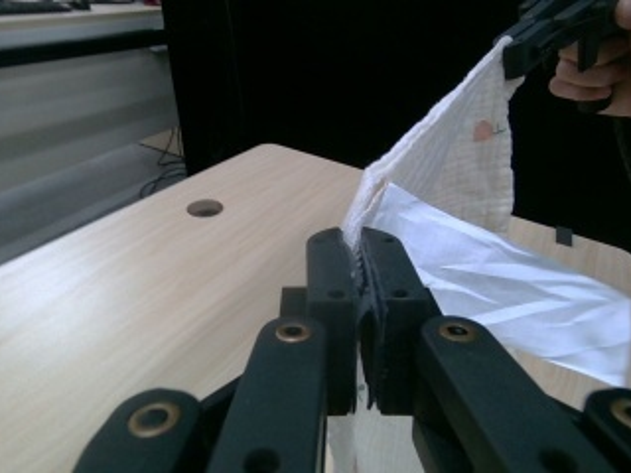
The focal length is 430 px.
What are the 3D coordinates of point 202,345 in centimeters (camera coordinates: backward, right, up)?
(-38.4, -10.2, -9.9)

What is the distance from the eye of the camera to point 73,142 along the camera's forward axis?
1.576 meters

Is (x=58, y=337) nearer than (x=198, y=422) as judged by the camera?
No

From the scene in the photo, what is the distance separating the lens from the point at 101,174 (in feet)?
6.587

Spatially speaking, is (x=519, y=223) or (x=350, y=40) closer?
(x=519, y=223)

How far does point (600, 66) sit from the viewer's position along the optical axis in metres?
0.322

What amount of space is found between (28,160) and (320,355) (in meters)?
1.742

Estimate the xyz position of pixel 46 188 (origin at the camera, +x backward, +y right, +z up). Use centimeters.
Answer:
(-184.0, -117.5, 21.1)

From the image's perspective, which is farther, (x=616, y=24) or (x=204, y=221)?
(x=204, y=221)

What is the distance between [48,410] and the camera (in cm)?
31.9

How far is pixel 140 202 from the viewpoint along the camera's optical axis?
0.585 metres

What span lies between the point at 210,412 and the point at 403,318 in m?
0.036

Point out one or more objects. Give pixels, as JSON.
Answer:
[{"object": "cloth", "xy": [452, 166]}]

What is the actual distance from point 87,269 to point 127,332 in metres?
0.115

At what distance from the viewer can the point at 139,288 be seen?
0.440 metres

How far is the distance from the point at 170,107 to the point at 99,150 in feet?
1.248

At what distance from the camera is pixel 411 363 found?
0.077 metres

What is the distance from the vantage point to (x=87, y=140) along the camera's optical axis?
1.624 m
